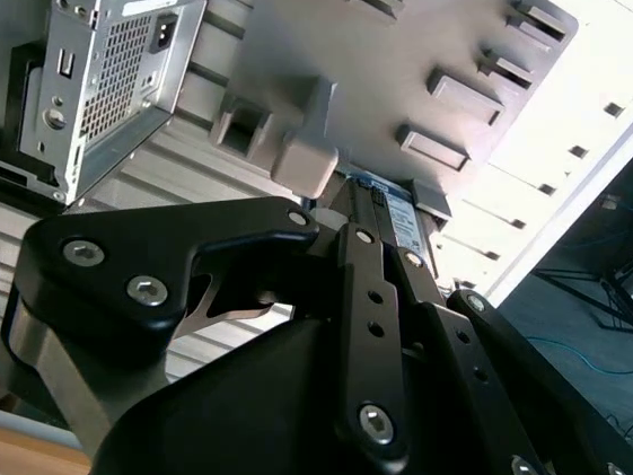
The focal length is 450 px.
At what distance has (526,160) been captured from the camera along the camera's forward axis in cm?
37.2

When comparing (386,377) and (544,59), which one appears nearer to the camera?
(386,377)

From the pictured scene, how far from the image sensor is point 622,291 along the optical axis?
1206 millimetres

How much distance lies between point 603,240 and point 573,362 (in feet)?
1.72

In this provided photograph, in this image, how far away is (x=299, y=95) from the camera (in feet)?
1.14

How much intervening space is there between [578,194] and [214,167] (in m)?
0.32

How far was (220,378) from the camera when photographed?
0.229 ft

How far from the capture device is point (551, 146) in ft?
1.19

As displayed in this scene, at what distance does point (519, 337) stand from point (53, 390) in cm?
10.2

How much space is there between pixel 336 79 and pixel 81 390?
310mm

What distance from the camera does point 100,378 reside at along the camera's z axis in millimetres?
71

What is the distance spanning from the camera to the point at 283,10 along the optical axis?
316 mm

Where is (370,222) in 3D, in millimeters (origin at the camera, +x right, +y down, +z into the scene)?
(17, -5, 138)

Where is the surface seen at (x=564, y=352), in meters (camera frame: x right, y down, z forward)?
(0.876, 0.406, 1.545)

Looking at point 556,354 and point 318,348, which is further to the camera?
point 556,354

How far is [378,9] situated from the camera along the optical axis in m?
0.29

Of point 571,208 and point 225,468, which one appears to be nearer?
point 225,468

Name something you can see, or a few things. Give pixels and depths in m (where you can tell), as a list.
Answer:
- fixture (340, 58): 0.330 m
- disk (402, 220)
